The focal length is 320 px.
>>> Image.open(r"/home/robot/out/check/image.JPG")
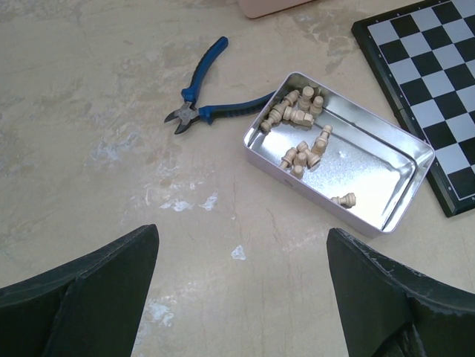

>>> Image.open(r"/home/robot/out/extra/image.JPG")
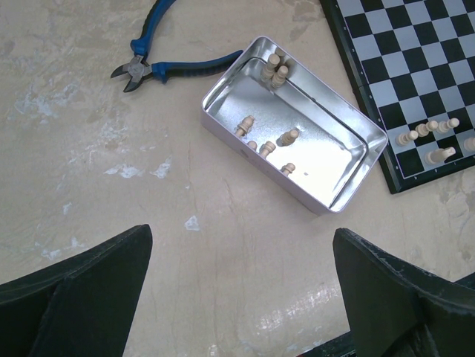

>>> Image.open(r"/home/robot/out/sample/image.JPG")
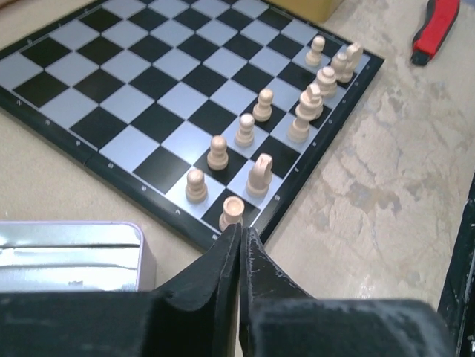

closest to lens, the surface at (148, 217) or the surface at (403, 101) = The surface at (148, 217)
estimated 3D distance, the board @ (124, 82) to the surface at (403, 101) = 28.1 centimeters
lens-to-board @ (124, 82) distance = 28.7 centimeters
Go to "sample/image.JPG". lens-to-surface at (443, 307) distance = 22.7 centimeters
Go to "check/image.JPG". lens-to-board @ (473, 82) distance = 39.1 centimeters
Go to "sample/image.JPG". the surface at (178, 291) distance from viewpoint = 7.6 centimeters
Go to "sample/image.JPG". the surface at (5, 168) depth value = 25.3 centimeters
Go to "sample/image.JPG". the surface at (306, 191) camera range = 26.6 centimeters
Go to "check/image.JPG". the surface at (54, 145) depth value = 43.6 centimeters
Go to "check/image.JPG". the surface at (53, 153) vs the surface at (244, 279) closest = The surface at (244, 279)
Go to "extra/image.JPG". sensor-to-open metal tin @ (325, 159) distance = 39.3 centimeters
